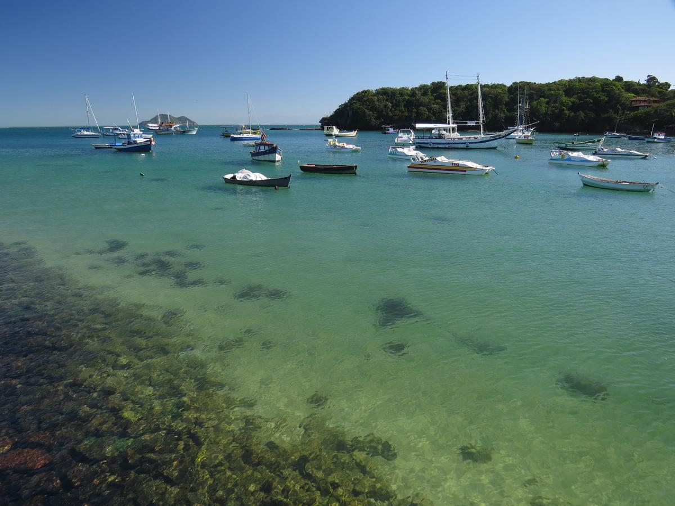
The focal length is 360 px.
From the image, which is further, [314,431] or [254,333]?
[254,333]

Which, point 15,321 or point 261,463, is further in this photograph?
point 15,321

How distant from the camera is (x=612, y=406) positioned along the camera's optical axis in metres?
8.49

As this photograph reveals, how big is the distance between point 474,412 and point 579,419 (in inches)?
89.7

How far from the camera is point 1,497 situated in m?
6.09

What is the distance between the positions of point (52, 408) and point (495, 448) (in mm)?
9677

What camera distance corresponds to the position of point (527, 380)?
933 centimetres

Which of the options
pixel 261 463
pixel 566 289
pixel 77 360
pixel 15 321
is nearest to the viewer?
pixel 261 463

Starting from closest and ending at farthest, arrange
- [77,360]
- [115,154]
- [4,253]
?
1. [77,360]
2. [4,253]
3. [115,154]

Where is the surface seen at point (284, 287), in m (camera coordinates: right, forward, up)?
(-2.17, 14.77, -1.39)

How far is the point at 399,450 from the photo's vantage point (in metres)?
7.38

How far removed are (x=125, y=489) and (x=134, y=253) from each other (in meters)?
14.3

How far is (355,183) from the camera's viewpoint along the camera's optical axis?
41.3 metres

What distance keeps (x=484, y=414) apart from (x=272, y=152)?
50823 millimetres

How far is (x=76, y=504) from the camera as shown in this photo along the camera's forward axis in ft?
19.9

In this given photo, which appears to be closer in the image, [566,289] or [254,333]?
[254,333]

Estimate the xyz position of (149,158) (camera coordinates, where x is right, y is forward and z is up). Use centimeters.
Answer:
(-3574, 6856, 1789)

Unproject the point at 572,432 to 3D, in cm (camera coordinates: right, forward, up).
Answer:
(506, 778, -387)

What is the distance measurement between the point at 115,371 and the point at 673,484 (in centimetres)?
1233

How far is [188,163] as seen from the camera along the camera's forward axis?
6094cm

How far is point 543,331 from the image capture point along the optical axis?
37.2 feet

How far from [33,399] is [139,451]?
11.4ft

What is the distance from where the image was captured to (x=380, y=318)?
1237 centimetres
